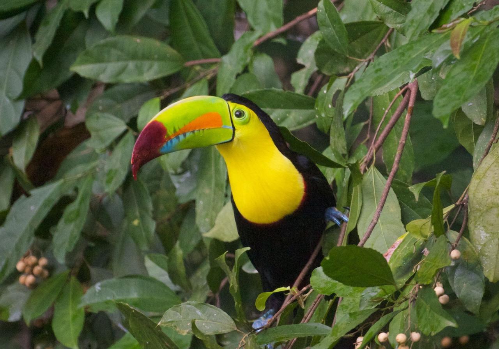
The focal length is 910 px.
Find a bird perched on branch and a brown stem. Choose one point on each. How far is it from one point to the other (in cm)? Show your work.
Bird perched on branch: at (255, 181), depth ~ 103.0 cm
Brown stem: at (395, 163), depth ~ 86.3 cm
Offset in the image plane ~ 13.2 cm
Depth offset = 103.0 - 86.3 = 16.7 cm
Total distance = sqrt(offset in the image plane**2 + depth offset**2) = sqrt(13.2**2 + 16.7**2) = 21.3 cm
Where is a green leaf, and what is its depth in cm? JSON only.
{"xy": [128, 60], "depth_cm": 123.9}
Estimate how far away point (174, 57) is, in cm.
124.5
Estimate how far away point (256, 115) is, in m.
1.05
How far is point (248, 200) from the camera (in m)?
1.04
